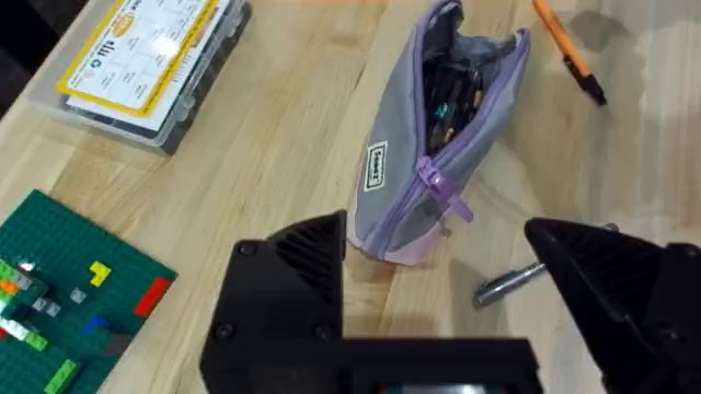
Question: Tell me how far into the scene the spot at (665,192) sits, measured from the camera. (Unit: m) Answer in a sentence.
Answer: The depth of the spot at (665,192) is 0.373 metres.

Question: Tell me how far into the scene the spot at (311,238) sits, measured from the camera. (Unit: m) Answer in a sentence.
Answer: The depth of the spot at (311,238) is 0.150 metres.

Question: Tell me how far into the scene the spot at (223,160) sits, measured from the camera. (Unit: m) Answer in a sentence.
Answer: The depth of the spot at (223,160) is 0.380 metres.

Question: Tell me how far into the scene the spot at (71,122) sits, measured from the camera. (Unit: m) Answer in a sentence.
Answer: The depth of the spot at (71,122) is 0.395 metres.

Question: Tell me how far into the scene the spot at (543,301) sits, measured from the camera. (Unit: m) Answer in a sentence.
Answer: The depth of the spot at (543,301) is 0.336 metres.

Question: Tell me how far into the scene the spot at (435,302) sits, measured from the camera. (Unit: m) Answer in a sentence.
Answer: The depth of the spot at (435,302) is 0.335 metres.

